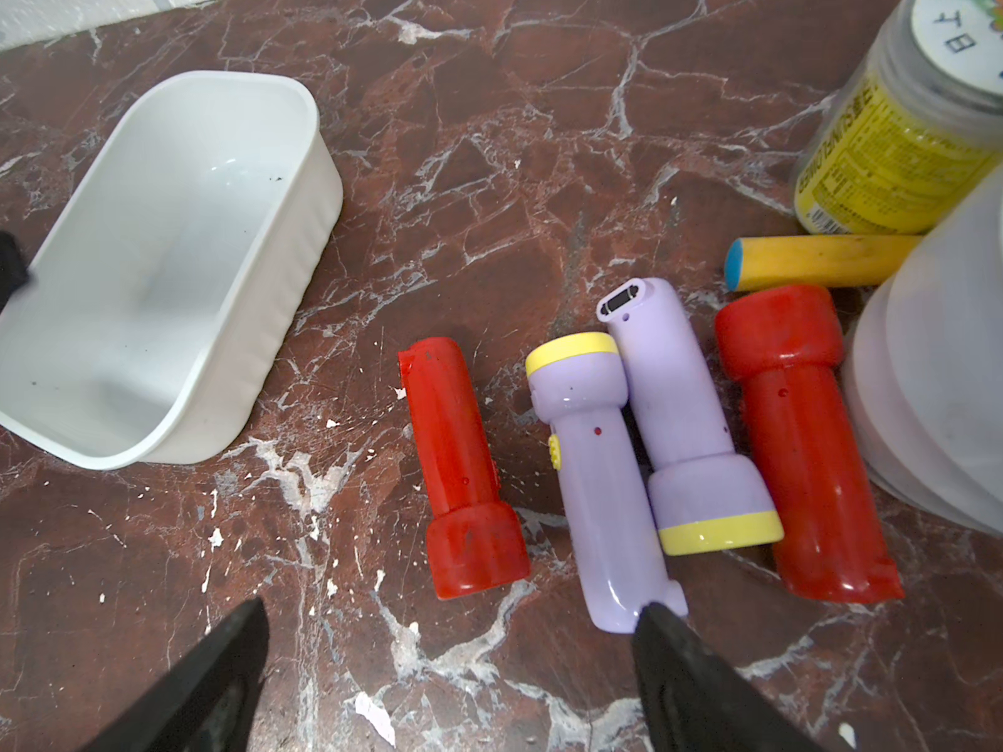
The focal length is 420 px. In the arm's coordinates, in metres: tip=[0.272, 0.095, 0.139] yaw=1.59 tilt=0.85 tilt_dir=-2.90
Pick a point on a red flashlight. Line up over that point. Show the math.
Red flashlight: pixel (475, 536)
Spot straight below the gripper: (499, 587)
Gap right in the picture ≈ -0.010 m
Gap up in the picture ≈ 0.019 m
Picture right, in the arm's axes = (cos(yaw), sin(yaw)) = (cos(1.59), sin(1.59)) = (-0.019, 1.000)
Picture up, in the arm's axes = (-sin(yaw), cos(yaw)) = (-1.000, -0.019)
Move = gap right × picture right + gap up × picture up = -0.010 × (-0.019, 1.000) + 0.019 × (-1.000, -0.019) = (-0.019, -0.010) m
Target = tip + move = (0.272, 0.095) + (-0.019, -0.010) = (0.253, 0.085) m
Length of the move = √((-0.019)² + (-0.010)²) = 0.021 m
Already lined up (within 0.02 m)? 0.021 ≥ 0.02, so no
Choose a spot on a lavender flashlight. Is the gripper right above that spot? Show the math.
Lavender flashlight: pixel (713, 507)
Spot straight below the gripper: (499, 587)
Gap right in the picture ≈ 0.088 m
Gap up in the picture ≈ 0.029 m
Picture right, in the arm's axes = (cos(yaw), sin(yaw)) = (cos(1.59), sin(1.59)) = (-0.019, 1.000)
Picture up, in the arm's axes = (-sin(yaw), cos(yaw)) = (-1.000, -0.019)
Move = gap right × picture right + gap up × picture up = 0.088 × (-0.019, 1.000) + 0.029 × (-1.000, -0.019) = (-0.031, 0.087) m
Target = tip + move = (0.272, 0.095) + (-0.031, 0.087) = (0.241, 0.182) m
Length of the move = √((-0.031)² + 0.087²) = 0.092 m
Lined up (within 0.02 m)? 0.092 ≥ 0.02, so no
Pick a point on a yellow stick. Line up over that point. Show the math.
Yellow stick: pixel (801, 259)
Spot straight below the gripper: (499, 587)
Gap right in the picture ≈ 0.152 m
Gap up in the picture ≈ 0.140 m
Picture right, in the arm's axes = (cos(yaw), sin(yaw)) = (cos(1.59), sin(1.59)) = (-0.019, 1.000)
Picture up, in the arm's axes = (-sin(yaw), cos(yaw)) = (-1.000, -0.019)
Move = gap right × picture right + gap up × picture up = 0.152 × (-0.019, 1.000) + 0.140 × (-1.000, -0.019) = (-0.143, 0.149) m
Target = tip + move = (0.272, 0.095) + (-0.143, 0.149) = (0.129, 0.244) m
Length of the move = √((-0.143)² + 0.149²) = 0.207 m
Already lined up (within 0.02 m)? 0.207 ≥ 0.02, so no
